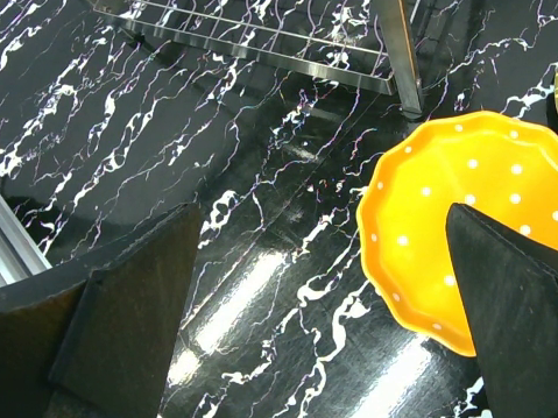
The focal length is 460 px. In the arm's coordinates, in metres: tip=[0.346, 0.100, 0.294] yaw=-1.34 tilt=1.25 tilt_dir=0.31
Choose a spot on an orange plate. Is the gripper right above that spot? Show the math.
Orange plate: pixel (494, 162)
Going straight down, the gripper lands at: (402, 284)
Error right in the picture ≈ 0.086 m
Error up in the picture ≈ 0.097 m
Picture right, in the arm's axes = (cos(yaw), sin(yaw)) = (cos(-1.34), sin(-1.34)) = (0.229, -0.973)
Picture up, in the arm's axes = (-sin(yaw), cos(yaw)) = (0.973, 0.229)
Move = error right * picture right + error up * picture up = 0.086 * (0.229, -0.973) + 0.097 * (0.973, 0.229) = (0.114, -0.061) m
Goal = tip + move = (0.346, 0.100) + (0.114, -0.061) = (0.460, 0.039) m
Length of the move = sqrt(0.114^2 + (-0.061)^2) = 0.129 m
Lined up (within 0.02 m)? 0.129 >= 0.02, so no
